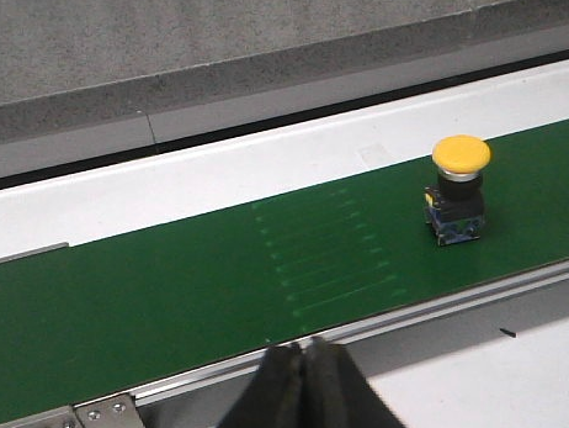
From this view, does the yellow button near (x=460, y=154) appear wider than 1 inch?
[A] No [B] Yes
[B]
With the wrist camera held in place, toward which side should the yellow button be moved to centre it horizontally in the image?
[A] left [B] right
[A]
